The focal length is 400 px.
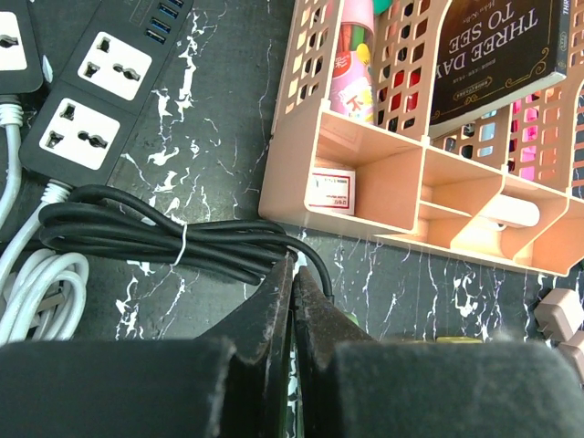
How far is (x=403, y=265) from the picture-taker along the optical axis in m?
0.37

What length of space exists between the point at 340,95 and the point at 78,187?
0.623ft

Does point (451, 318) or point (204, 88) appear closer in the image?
point (204, 88)

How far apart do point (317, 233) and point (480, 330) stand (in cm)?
21.2

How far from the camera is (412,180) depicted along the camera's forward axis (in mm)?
274

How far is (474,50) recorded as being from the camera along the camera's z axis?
311 mm

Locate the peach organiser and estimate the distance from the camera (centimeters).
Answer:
(392, 191), 29.2 centimeters

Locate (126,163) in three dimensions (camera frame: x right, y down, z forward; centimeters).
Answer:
(-11.6, -3.9, 27.8)

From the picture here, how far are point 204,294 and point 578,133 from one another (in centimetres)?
46.8

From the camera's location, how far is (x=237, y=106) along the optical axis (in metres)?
0.31

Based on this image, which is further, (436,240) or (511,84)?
(436,240)

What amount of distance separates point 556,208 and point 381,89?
7.18 inches

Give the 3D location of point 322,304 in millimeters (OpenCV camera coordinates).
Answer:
(8, 22, 100)

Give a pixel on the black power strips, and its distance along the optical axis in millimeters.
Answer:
[96, 90], 239 millimeters

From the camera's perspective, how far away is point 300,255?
32.5cm

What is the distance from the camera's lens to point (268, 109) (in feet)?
1.06

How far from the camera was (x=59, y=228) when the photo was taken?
8.35 inches

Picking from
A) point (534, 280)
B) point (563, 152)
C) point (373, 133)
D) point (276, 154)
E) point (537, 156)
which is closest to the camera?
point (373, 133)

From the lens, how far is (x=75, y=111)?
232 millimetres

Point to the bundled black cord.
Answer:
(145,239)
